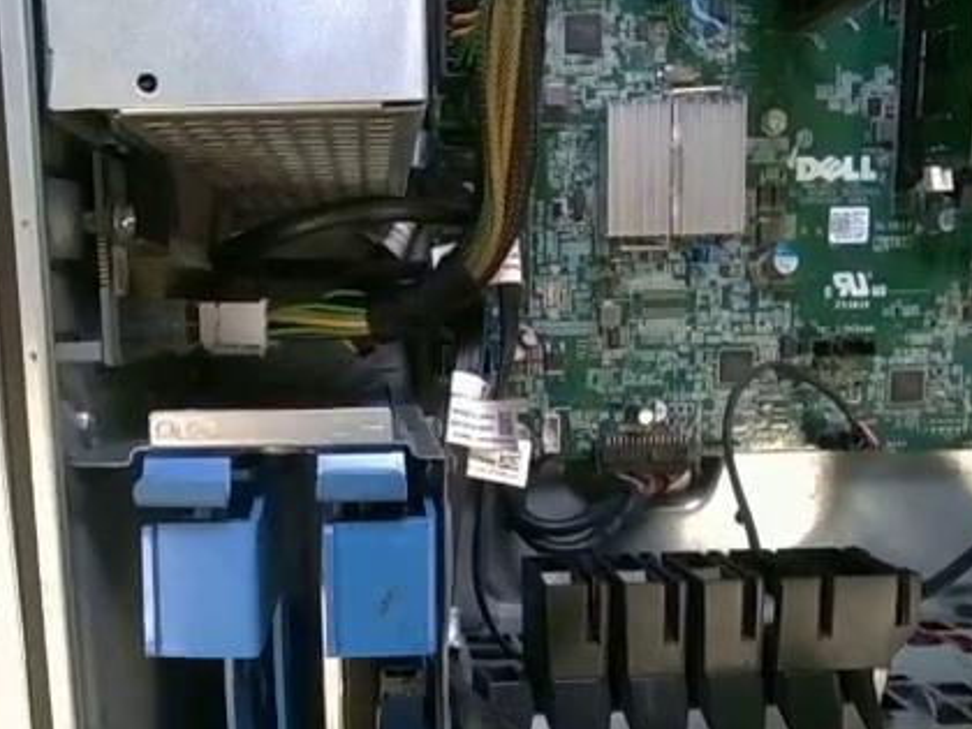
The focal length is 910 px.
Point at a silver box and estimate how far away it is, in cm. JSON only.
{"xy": [244, 19], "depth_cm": 14.8}
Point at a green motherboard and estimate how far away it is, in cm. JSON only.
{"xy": [954, 315], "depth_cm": 30.1}
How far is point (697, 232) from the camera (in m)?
0.288
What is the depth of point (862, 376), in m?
0.304
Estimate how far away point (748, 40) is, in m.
0.288
